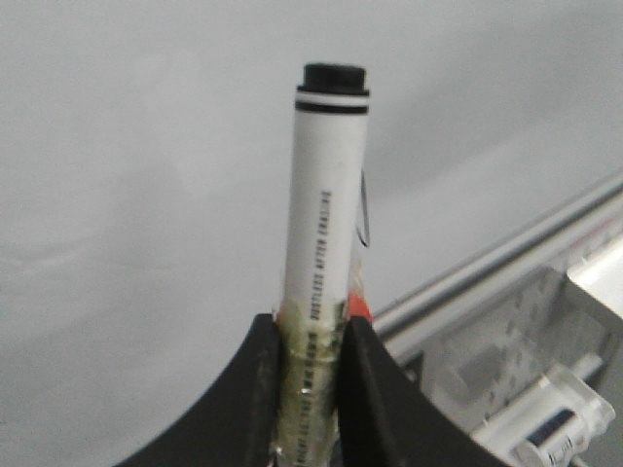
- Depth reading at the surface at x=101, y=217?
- 0.179 m
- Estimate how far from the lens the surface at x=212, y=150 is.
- 0.195 m
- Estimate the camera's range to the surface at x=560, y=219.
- 0.430 m
